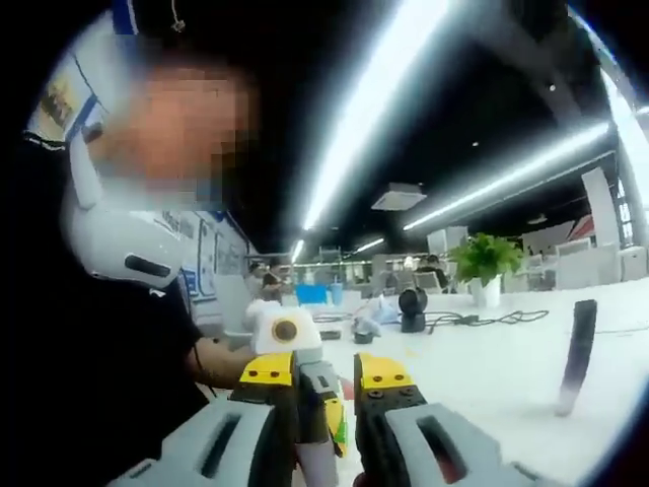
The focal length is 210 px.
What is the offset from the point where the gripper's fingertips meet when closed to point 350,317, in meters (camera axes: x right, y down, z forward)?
(0.062, 0.252, 0.832)

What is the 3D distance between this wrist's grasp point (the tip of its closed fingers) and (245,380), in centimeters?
7.6

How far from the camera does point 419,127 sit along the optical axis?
7.397 ft

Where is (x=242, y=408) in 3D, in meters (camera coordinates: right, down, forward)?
(-0.029, 0.049, 0.049)

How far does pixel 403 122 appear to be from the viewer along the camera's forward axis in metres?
2.20

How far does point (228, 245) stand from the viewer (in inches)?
142.63

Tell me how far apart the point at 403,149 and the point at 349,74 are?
57.63 inches

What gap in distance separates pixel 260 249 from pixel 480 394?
5535 mm

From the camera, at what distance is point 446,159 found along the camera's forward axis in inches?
110.77

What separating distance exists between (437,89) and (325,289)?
7.560ft

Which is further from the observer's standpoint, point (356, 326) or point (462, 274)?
point (462, 274)

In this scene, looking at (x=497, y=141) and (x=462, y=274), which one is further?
(x=497, y=141)

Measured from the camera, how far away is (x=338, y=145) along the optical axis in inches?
100.36

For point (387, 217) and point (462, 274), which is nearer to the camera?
point (462, 274)

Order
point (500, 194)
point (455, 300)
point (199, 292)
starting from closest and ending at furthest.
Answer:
1. point (455, 300)
2. point (199, 292)
3. point (500, 194)

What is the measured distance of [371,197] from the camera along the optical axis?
13.821 ft

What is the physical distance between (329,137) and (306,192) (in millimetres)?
1489

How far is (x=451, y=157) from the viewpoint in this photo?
2750 millimetres

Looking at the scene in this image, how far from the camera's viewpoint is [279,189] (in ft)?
12.35

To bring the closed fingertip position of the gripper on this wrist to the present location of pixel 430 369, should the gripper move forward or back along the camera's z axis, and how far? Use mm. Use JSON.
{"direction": "forward", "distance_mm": 185}

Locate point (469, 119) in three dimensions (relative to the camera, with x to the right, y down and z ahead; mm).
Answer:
(1678, -1639, 1920)

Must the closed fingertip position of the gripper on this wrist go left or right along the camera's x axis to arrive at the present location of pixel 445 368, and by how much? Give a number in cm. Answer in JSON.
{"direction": "right", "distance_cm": 18.4}

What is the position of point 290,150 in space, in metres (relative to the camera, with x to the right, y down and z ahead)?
(-0.621, -1.408, 2.762)

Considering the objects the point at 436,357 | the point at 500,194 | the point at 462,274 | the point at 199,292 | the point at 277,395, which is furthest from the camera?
the point at 500,194

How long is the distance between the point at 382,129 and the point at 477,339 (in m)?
2.64

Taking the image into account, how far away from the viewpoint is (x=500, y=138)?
2.07m

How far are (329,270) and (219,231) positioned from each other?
3076mm
